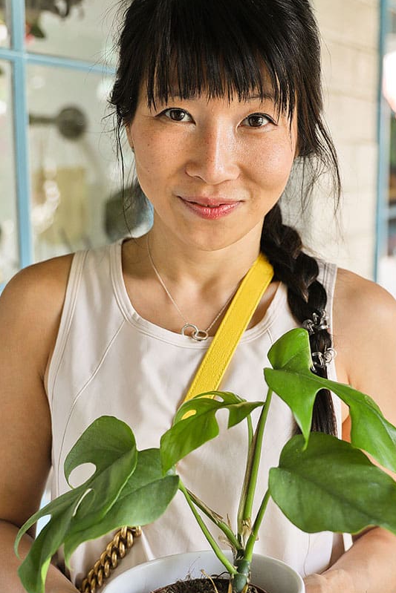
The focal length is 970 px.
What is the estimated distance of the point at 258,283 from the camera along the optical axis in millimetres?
1149

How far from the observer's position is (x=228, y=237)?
3.45 feet

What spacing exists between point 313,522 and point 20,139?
1178mm

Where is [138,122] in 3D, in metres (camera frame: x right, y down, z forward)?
(-0.06, -0.18, 1.05)

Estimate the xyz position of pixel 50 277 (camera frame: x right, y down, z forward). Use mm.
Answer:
(-175, -22, 1147)

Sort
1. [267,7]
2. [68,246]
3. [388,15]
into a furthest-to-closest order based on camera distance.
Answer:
[388,15] → [68,246] → [267,7]

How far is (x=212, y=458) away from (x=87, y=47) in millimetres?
1325

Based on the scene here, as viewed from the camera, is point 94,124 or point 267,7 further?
point 94,124

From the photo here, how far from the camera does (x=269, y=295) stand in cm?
116

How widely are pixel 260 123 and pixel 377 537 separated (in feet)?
1.56

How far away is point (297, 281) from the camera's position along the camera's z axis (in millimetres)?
1144

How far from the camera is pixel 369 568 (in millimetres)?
1032

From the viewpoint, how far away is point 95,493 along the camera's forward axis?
2.38 ft

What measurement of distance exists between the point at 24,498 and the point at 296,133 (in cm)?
53

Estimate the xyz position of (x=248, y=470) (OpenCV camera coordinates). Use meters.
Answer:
(0.05, 0.16, 0.87)

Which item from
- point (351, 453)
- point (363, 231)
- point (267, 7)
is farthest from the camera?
point (363, 231)

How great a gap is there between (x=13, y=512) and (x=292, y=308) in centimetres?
41

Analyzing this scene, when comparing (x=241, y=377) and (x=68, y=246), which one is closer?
(x=241, y=377)

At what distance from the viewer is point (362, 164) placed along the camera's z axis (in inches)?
106

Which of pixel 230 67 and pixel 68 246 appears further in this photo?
pixel 68 246

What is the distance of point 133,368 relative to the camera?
3.60 feet

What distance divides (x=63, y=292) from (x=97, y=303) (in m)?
0.04

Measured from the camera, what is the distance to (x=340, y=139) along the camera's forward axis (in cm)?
253
